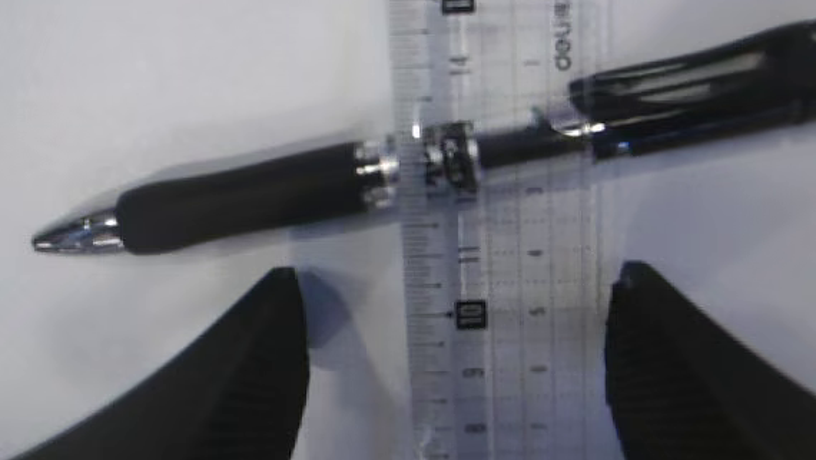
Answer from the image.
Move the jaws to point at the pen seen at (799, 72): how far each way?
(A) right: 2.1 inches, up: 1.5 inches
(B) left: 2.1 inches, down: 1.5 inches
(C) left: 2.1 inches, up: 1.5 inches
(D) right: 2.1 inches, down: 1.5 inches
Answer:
A
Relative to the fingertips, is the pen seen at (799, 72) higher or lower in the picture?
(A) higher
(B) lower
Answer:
A
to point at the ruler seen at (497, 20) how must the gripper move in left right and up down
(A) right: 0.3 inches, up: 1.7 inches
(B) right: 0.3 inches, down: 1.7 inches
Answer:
A
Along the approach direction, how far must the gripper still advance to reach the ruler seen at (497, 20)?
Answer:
0.4 inches.
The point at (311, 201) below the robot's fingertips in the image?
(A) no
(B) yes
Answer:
A
